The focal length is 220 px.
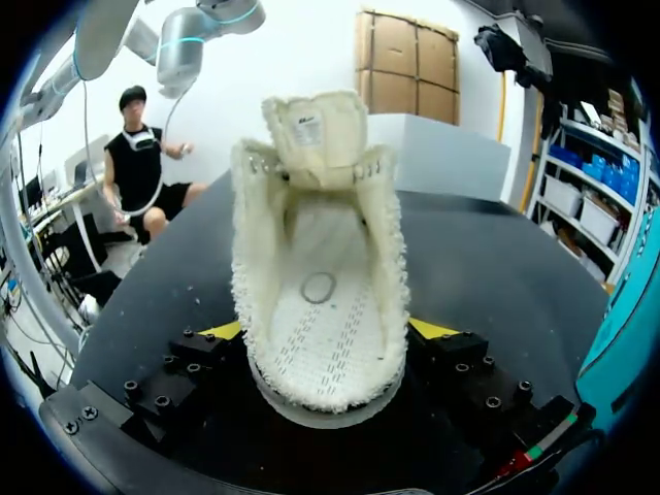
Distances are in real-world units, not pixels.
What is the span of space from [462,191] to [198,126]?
167.8 centimetres

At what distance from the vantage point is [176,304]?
130 millimetres

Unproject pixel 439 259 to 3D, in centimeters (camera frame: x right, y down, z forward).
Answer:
(10.8, 1.4, 19.6)

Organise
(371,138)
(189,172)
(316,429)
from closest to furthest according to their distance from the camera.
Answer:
(316,429)
(371,138)
(189,172)

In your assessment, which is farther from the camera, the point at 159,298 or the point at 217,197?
the point at 217,197

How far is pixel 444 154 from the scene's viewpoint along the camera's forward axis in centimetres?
34.3

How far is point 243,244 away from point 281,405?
73mm

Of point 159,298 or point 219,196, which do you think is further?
point 219,196

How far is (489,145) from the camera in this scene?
1.085ft

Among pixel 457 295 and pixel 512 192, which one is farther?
pixel 512 192

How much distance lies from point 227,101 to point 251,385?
1660mm

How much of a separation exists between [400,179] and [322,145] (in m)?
0.260

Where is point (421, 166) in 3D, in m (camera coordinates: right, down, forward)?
(0.166, -0.142, 0.356)

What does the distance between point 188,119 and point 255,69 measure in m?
0.610

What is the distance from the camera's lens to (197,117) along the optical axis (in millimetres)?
1177

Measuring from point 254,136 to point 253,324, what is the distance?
61.92 inches

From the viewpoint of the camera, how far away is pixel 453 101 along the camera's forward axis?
119.8 centimetres

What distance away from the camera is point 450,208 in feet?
1.049

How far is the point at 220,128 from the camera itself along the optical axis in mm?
1263

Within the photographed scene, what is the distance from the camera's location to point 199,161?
1370 millimetres

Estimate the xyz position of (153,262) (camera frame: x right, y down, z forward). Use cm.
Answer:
(-18.1, 1.8, 16.9)

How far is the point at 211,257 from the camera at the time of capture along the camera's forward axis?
0.184m

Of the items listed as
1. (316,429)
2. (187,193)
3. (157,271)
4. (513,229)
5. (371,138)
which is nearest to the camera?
(316,429)
